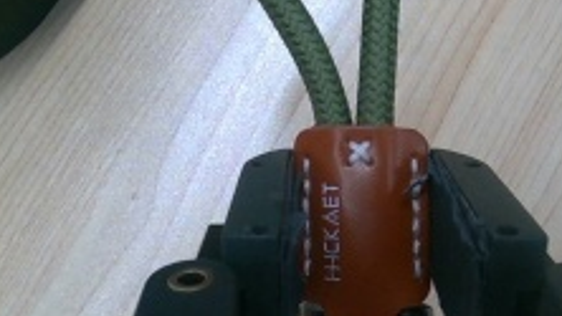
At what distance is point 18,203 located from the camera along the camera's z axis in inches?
7.29

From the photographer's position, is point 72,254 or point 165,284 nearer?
point 165,284

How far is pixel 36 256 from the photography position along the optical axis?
0.18 m

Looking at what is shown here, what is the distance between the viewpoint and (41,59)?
0.19 metres

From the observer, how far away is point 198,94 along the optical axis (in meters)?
0.19

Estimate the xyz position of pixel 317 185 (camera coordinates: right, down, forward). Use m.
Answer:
(0.007, 0.005, 0.099)

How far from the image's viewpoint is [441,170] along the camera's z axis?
98 millimetres

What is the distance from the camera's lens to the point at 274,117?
18.5 cm

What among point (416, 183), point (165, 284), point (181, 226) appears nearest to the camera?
point (165, 284)

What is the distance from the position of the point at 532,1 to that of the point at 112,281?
6.65 inches

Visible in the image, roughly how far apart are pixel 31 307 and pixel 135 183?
0.05 m

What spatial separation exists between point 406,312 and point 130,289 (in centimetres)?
11.0

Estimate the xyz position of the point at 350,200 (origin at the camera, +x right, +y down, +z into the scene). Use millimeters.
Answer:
(12, 8, 97)

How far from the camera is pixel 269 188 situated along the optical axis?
9.3 centimetres

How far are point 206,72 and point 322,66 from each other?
0.09 meters

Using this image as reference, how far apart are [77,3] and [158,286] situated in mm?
145

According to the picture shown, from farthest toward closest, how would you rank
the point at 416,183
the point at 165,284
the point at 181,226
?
the point at 181,226
the point at 416,183
the point at 165,284

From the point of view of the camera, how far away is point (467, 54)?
0.18 metres

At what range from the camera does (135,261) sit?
18.1 cm

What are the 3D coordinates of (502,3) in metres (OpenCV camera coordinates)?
(0.075, -0.052, 0.186)

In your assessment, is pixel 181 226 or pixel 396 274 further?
pixel 181 226

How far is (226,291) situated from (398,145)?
0.04 meters
